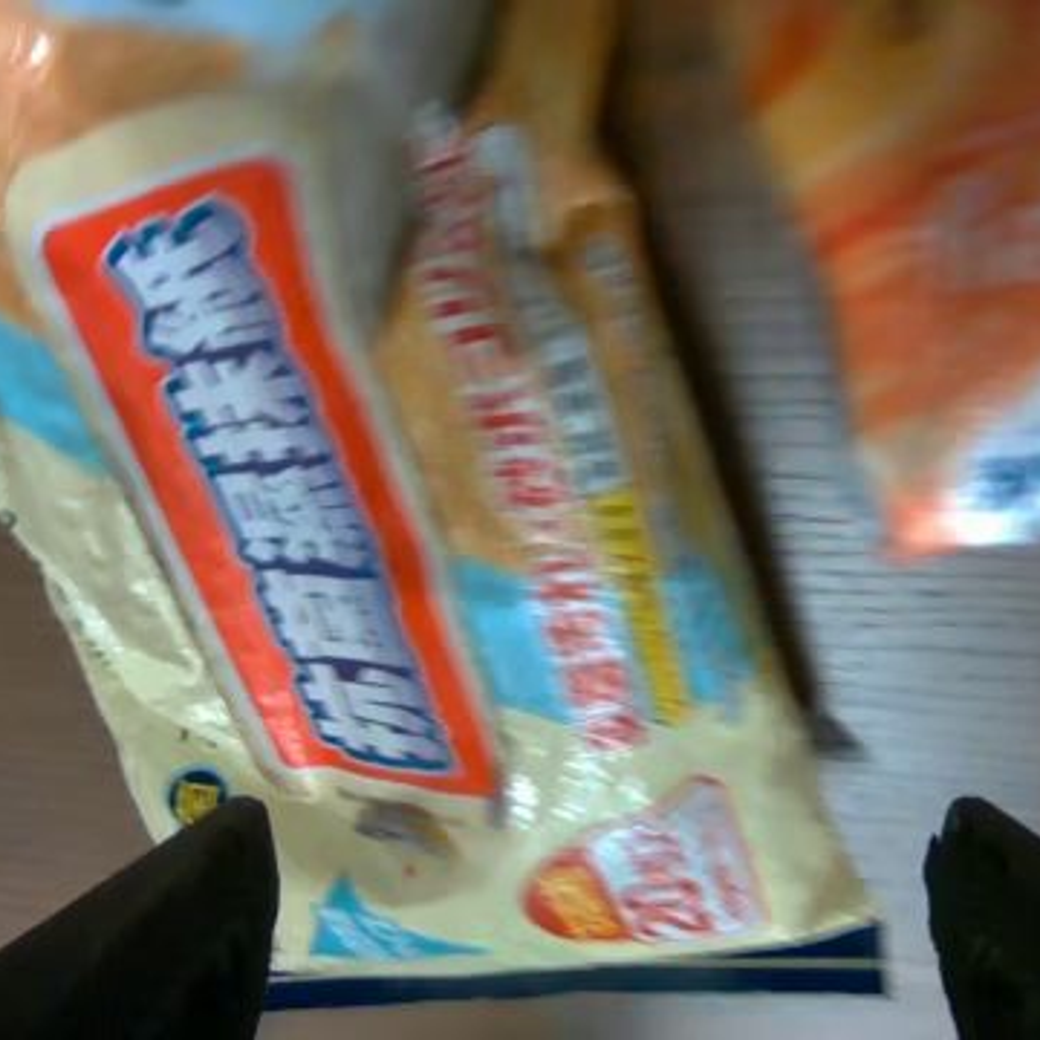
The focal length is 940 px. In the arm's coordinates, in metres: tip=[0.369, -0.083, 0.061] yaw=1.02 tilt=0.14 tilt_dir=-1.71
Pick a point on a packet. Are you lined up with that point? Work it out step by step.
Packet: pixel (333, 463)
Where the gripper would land: (617, 672)
Error right in the image ~ -0.035 m
Error up in the image ~ 0.027 m
Image right, in the arm's axes = (cos(yaw), sin(yaw)) = (cos(1.02), sin(1.02)) = (0.523, 0.852)
Image up, in the arm's axes = (-sin(yaw), cos(yaw)) = (-0.852, 0.523)
Move = error right * image right + error up * image up = -0.035 * (0.523, 0.852) + 0.027 * (-0.852, 0.523) = (-0.041, -0.016) m
New position = tip + move = (0.369, -0.083) + (-0.041, -0.016) = (0.328, -0.099) m
Length of the move = sqrt((-0.041)**2 + (-0.016)**2) = 0.044 m
Lined up (within 0.02 m)? 0.044 >= 0.02, so no
